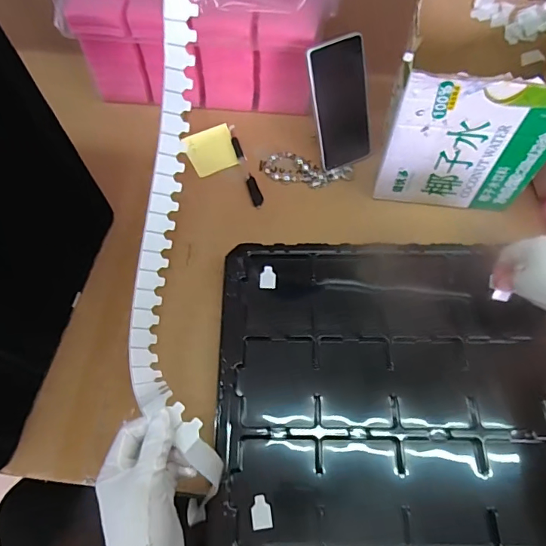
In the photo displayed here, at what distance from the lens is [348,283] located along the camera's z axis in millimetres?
528

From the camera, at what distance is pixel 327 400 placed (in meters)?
0.476

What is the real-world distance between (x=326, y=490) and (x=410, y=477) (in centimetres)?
8.5

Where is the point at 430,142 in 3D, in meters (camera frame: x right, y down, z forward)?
(0.182, -0.150, 0.514)

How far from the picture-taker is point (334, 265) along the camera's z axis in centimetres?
53.9

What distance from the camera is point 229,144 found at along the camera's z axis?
2.158ft

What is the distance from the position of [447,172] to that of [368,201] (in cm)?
11.9

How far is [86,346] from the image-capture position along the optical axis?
53.7cm

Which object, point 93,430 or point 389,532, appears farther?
point 93,430

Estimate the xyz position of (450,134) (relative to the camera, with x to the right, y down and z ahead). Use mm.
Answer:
(199, -155, 500)

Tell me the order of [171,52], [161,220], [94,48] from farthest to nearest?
[94,48] → [161,220] → [171,52]

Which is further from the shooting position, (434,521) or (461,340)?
(461,340)

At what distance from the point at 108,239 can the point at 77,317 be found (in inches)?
4.44

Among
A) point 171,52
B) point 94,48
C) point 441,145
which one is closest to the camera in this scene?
point 171,52

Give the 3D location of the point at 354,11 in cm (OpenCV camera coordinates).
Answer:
(12.8, -41.0, 70.1)

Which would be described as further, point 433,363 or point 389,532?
point 433,363

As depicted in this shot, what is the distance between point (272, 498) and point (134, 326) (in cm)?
21.7

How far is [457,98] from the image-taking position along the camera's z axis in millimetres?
457

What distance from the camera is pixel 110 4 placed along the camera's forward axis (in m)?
0.549

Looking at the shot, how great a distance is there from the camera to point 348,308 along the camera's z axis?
51.4 centimetres

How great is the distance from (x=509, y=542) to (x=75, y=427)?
0.453 m

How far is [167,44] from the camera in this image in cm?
40.3

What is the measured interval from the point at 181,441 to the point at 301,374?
162 mm
